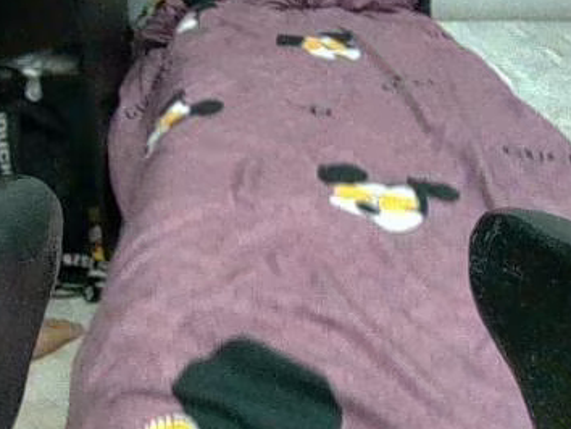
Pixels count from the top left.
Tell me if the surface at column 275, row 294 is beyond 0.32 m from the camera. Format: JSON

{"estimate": true}

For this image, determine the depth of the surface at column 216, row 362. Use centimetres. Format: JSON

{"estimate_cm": 46.2}

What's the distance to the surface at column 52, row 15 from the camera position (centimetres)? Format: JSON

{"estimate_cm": 99.5}

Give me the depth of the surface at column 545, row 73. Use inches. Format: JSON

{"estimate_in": 43.7}

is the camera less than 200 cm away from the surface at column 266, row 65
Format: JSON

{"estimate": true}

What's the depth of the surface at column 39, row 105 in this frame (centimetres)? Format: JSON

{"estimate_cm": 107.9}

